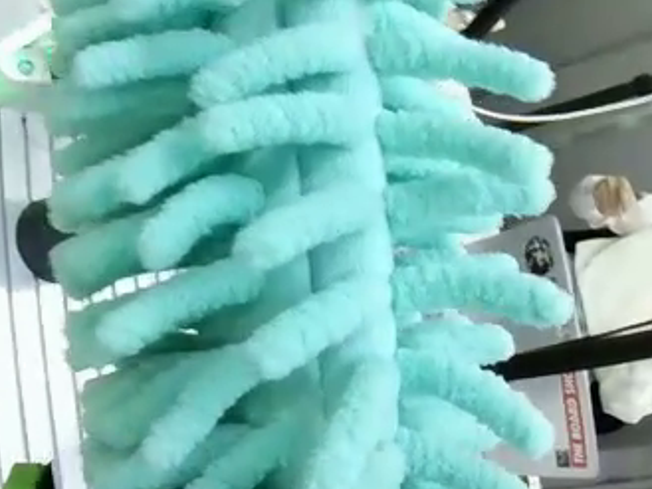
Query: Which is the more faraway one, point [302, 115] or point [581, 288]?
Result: Point [581, 288].
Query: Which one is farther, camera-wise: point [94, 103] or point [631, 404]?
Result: Point [631, 404].
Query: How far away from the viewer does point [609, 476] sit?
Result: Approximately 217.8 cm.
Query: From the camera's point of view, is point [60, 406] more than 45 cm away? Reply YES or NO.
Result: YES.
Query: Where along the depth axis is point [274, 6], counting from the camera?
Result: Approximately 10.7 cm.
